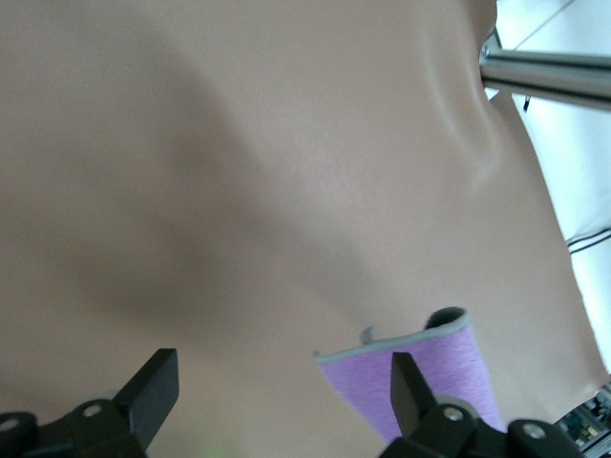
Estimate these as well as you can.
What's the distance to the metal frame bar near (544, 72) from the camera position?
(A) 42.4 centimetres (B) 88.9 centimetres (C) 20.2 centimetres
A
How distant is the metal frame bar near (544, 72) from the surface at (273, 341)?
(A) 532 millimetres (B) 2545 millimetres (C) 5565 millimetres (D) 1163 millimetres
A
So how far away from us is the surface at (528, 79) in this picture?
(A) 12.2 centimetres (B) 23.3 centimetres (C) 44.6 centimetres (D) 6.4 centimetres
C
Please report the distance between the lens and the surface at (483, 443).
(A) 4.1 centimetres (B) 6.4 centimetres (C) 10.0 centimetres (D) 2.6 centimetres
C
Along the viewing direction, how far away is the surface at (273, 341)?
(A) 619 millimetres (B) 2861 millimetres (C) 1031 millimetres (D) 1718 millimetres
A
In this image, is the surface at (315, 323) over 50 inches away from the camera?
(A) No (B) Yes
A
